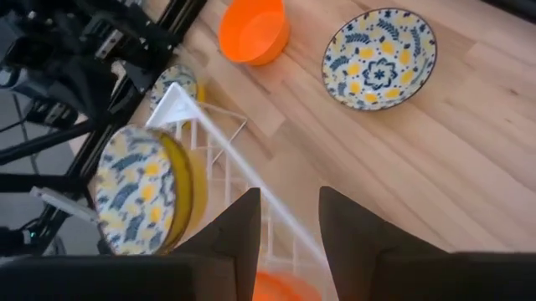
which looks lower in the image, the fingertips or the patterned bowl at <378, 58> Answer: the fingertips
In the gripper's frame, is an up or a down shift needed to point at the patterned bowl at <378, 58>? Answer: up
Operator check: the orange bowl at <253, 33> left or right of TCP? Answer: left
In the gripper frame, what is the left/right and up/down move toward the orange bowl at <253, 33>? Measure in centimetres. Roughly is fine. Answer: left: 3 centimetres, up: 8 centimetres
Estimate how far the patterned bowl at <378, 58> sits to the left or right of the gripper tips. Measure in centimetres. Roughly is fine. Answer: right: 13 centimetres
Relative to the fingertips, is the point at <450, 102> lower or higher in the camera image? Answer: higher
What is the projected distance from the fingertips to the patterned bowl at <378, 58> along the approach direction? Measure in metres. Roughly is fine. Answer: 0.27 metres
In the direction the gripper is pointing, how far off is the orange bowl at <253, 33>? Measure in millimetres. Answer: 405 millimetres
